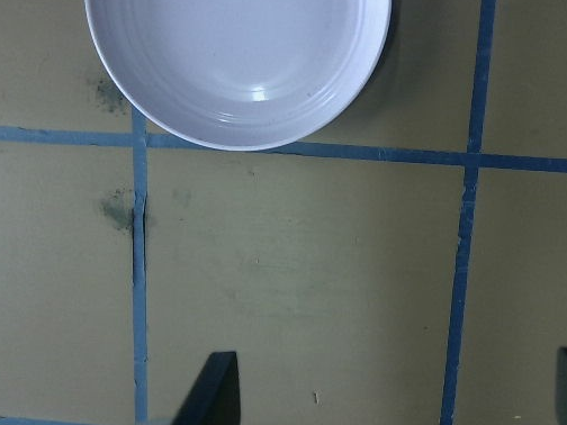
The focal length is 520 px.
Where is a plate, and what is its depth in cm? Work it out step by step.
Pixel: (239, 16)
Edge pixels: (90, 26), (387, 26)
Span in the image = 387 - 90 = 297 px
Physical span ≈ 19.5 cm
Depth = focal length × physical span / span in the image = 520 × 19.5 / 297 = 34.1 cm
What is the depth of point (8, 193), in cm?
39.0
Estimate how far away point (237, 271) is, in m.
0.392
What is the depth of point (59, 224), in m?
0.392
